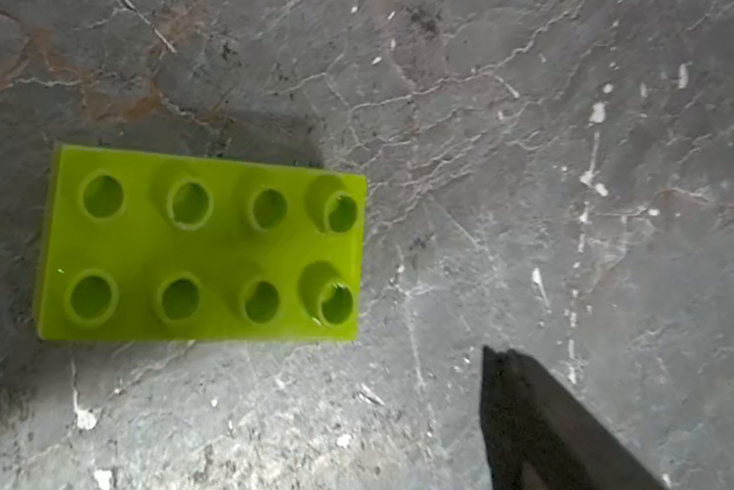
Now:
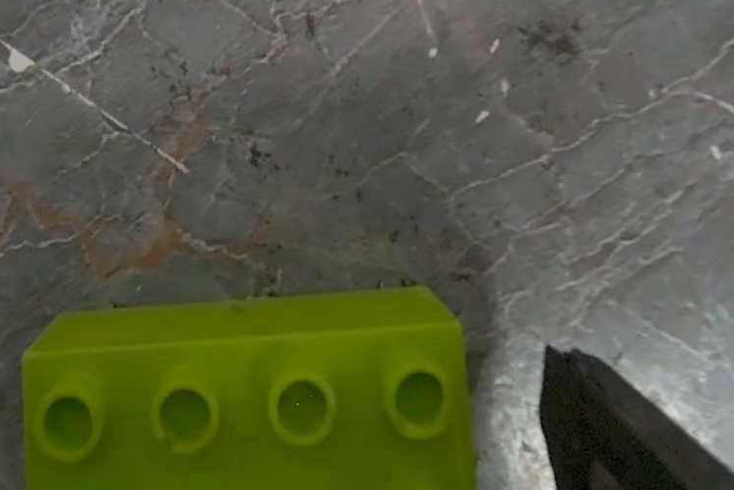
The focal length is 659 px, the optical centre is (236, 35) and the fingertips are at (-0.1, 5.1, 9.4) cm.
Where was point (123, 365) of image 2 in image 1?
[145, 163]
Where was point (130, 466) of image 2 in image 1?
[144, 234]
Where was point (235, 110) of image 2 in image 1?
[217, 14]
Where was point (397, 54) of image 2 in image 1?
[331, 4]
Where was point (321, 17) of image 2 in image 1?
out of view
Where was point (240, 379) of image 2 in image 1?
[231, 184]
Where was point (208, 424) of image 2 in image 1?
[206, 211]
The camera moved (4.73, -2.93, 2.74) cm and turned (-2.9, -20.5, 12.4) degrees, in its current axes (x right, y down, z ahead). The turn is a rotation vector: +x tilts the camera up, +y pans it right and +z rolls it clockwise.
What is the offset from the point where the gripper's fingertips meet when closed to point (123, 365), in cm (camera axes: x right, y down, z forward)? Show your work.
In image 1: (145, 163)
Lens distortion: small
Corrected for the turn = (145, 163) rotated by (2.9, 20.5, -12.4) degrees = (409, 122)
Parallax in x = 409 - 123 = 286 px
Pixels from centre = 409 - 236 = 173 px
Depth = (focal length · move right - pixels from centre · move ahead) / parallax = (659 · 4.73 - 173 · 2.74) / 286 = (3117.07 - 474.02) / 286 = 2643.05 / 286 = 9.2 cm
Right of the camera ≈ -1.6 cm
Down from the camera ≈ 4.3 cm
Offset = (right, down, depth) - fingertips = (-1.6, 4.3, 9.2) - (-0.1, 5.1, 9.4) = (-1.5, -0.8, -0.2) cm
Between the fingers? yes
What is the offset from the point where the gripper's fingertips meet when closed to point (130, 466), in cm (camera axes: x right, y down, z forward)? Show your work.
In image 1: (144, 234)
Lens distortion: small
Corrected for the turn = (144, 234) rotated by (2.9, 20.5, -12.4) degrees = (423, 192)
Parallax in x = 423 - 130 = 293 px
Pixels from centre = 423 - 236 = 187 px
Depth = (focal length · move right - pixels from centre · move ahead) / parallax = (659 · 4.73 - 187 · 2.74) / 293 = (3117.07 - 512.38) / 293 = 2604.69 / 293 = 8.9 cm
Right of the camera ≈ -1.4 cm
Down from the camera ≈ 5.5 cm
Offset = (right, down, depth) - fingertips = (-1.4, 5.5, 8.9) - (-0.1, 5.1, 9.4) = (-1.3, 0.4, -0.5) cm
Between the fingers? yes
